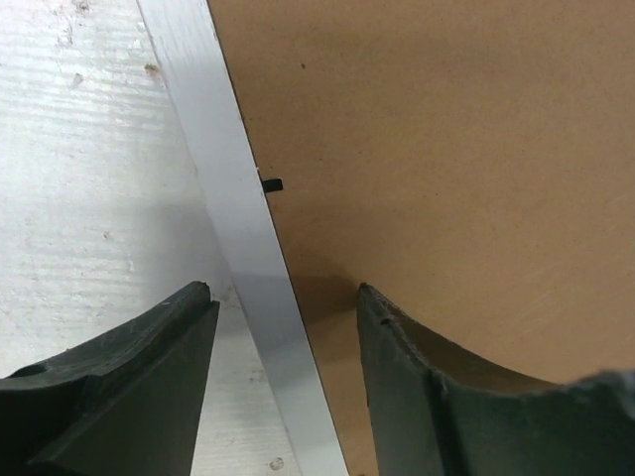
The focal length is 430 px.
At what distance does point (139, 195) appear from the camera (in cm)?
14.6

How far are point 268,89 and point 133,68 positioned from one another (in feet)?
0.143

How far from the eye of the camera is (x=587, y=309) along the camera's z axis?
190mm

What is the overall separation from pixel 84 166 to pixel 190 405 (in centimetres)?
8.5

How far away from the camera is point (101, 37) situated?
0.131m

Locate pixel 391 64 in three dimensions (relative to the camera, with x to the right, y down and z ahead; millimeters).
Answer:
(25, -58, 145)

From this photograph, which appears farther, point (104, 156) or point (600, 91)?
point (600, 91)

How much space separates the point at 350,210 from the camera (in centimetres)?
15.8

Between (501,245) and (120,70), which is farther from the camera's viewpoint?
(501,245)

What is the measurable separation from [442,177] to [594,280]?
88mm

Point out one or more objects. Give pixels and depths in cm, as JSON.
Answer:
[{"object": "brown back panel", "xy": [494, 149], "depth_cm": 16.0}]

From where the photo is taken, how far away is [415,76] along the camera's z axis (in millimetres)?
147

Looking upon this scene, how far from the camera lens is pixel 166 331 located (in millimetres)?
97

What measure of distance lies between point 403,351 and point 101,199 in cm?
11.3

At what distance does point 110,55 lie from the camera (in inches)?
5.22

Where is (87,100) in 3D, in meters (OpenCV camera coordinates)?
(-0.074, -0.044, 0.134)

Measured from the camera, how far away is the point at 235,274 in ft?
0.524

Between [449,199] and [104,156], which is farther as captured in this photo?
[449,199]
